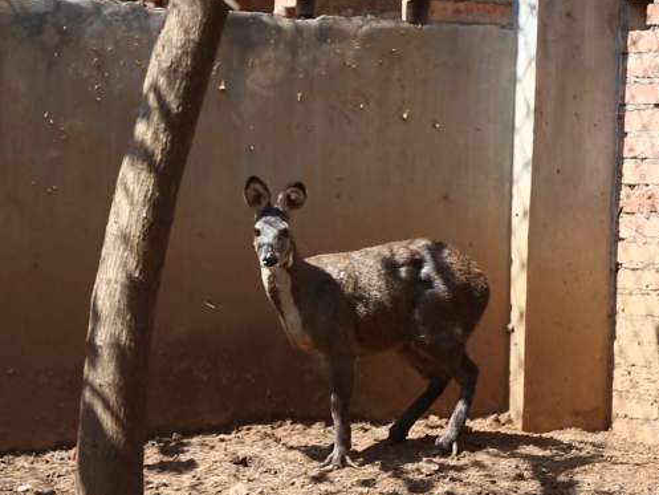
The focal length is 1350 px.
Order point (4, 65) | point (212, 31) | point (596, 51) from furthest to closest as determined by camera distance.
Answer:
point (596, 51) → point (4, 65) → point (212, 31)

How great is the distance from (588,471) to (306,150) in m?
2.62

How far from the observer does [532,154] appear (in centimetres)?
875

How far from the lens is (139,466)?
5141 mm

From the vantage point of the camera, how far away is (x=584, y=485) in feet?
24.2

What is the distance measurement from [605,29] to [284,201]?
2600 mm

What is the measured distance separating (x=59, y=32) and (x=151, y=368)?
2.06 m

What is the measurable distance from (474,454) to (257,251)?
5.74 feet

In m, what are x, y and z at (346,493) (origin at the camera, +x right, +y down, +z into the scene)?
(0.09, 1.29, 7.10)

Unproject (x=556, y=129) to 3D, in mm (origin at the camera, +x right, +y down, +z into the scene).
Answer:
(1469, -765, 8791)

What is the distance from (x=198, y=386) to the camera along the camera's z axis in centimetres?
826

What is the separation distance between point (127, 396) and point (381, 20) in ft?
14.2

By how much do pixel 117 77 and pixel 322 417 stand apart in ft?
8.41

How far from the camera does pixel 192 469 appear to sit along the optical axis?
24.8 feet

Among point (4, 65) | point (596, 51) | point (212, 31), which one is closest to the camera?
point (212, 31)

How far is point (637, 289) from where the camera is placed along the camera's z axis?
8.81 m

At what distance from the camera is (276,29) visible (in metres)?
8.39

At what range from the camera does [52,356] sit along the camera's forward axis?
25.4ft

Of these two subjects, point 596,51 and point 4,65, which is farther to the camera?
point 596,51

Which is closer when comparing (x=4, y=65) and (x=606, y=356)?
(x=4, y=65)

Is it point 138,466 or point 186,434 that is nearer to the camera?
point 138,466

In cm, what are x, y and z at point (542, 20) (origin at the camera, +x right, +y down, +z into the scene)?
(137, -145, 868)

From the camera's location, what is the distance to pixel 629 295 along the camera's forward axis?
886cm
